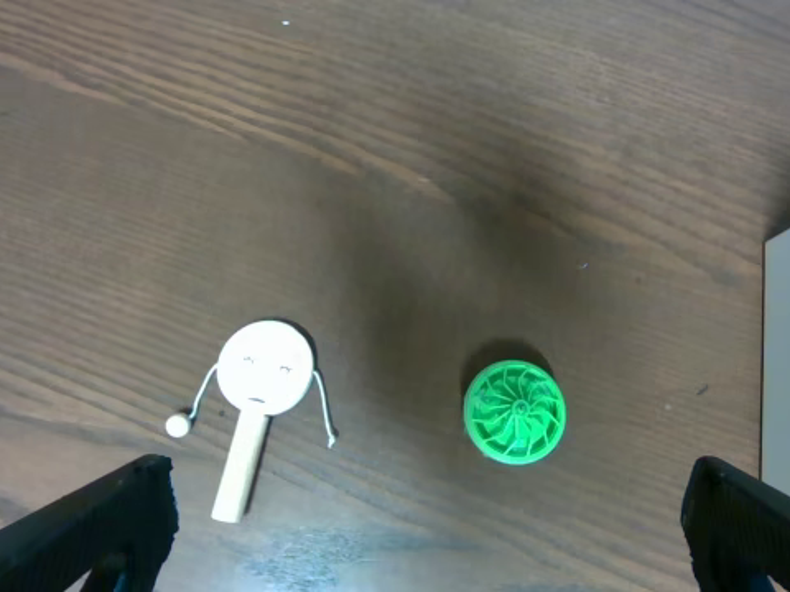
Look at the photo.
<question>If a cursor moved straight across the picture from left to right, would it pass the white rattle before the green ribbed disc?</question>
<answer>yes</answer>
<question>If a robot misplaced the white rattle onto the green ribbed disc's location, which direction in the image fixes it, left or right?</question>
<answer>left</answer>
